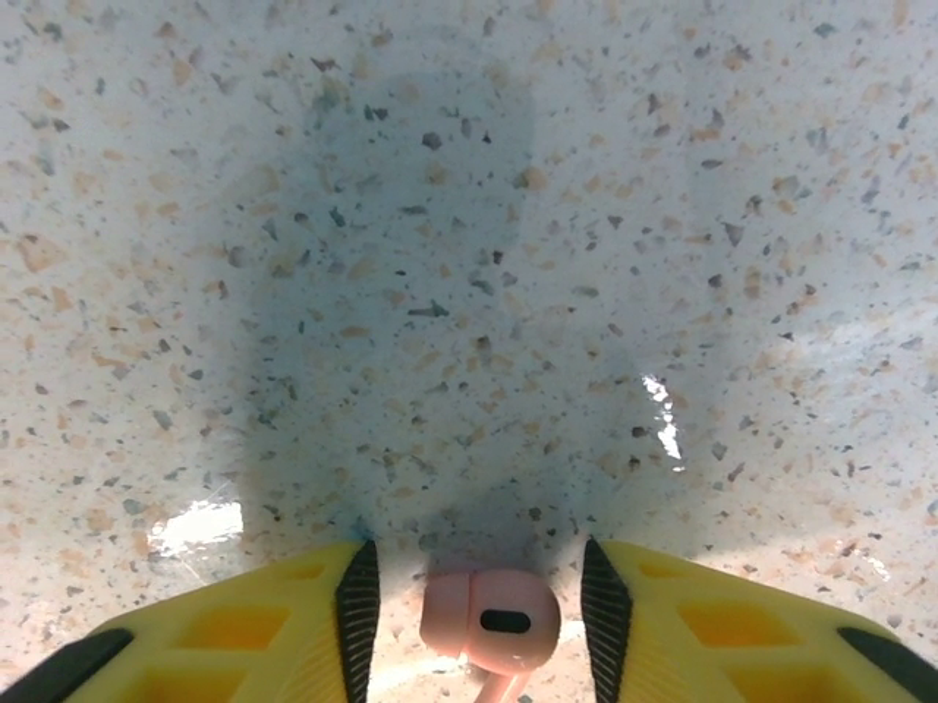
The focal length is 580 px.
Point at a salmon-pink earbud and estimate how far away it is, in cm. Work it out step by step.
Position in the image: (491, 623)
Edge pixels: (421, 636), (557, 636)
Size in the image = 557 - 421 = 136 px
True size ≈ 2.1 cm
Distance = focal length * true size / size in the image = 580 * 2.1 / 136 = 9.0 cm
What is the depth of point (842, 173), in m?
0.080
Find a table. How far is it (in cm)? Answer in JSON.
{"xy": [440, 220], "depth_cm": 7.7}
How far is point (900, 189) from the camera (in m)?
0.081
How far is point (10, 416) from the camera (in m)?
0.081
